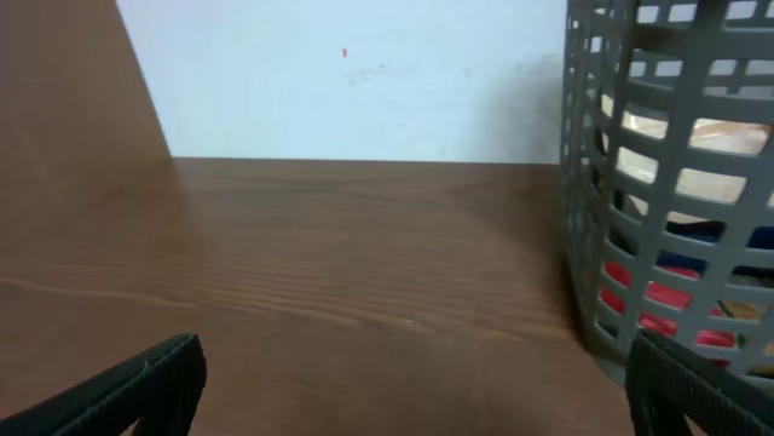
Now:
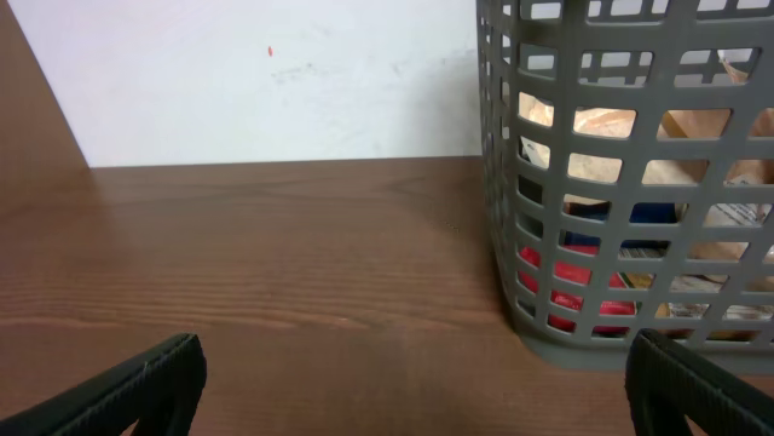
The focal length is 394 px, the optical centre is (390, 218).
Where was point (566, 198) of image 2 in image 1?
[670, 215]
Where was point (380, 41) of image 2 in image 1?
[454, 44]
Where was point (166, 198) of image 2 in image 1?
[239, 189]
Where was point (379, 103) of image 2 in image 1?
[448, 106]
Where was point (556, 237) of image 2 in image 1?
[654, 257]
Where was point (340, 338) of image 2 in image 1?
[405, 340]
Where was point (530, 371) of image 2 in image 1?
[605, 395]
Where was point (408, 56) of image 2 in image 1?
[481, 60]
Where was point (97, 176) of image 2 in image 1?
[178, 165]
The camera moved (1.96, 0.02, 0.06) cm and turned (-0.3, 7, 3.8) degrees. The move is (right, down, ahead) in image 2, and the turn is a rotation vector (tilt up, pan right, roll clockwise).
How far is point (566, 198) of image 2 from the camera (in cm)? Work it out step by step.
Match in image 1: (670, 215)
Lens distortion: small
With the camera's turn undone = (670, 215) rotated by (0.3, -7, -3.8) degrees = (602, 198)
Disparity in x = 602 - 566 = 36 px
Pixels from centre = 602 - 390 = 212 px
Depth = (focal length * move right - pixels from centre * move ahead) / disparity = (394 * 1.96 - 212 * 0.06) / 36 = (772.24 - 12.72) / 36 = 759.52 / 36 = 21.1 cm
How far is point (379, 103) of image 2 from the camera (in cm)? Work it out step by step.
Match in image 1: (448, 106)
Lens distortion: small
With the camera's turn undone = (448, 106) rotated by (0.3, -7, -3.8) degrees = (392, 103)
Disparity in x = 392 - 379 = 13 px
Pixels from centre = 392 - 390 = 2 px
Depth = (focal length * move right - pixels from centre * move ahead) / disparity = (394 * 1.96 - 2 * 0.06) / 13 = (772.24 - 0.12) / 13 = 772.12 / 13 = 59.4 cm
